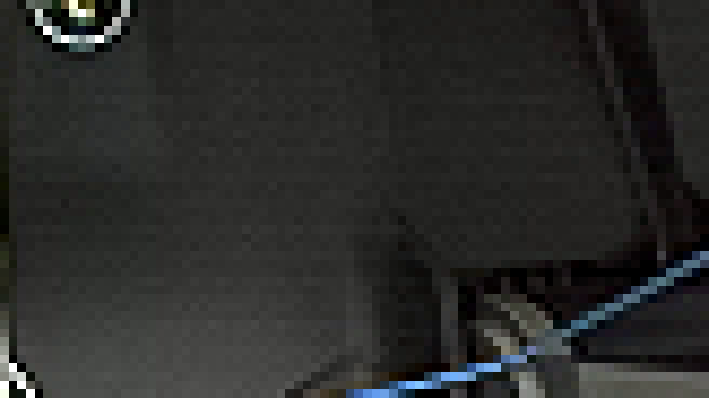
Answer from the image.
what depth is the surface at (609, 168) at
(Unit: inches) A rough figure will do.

21 in

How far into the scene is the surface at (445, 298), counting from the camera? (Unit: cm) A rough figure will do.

40 cm

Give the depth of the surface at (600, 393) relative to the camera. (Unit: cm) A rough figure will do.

34 cm

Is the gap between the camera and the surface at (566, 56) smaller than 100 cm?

yes

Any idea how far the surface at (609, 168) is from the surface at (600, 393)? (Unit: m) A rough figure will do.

0.24 m

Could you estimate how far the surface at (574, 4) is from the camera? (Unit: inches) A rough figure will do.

23 in

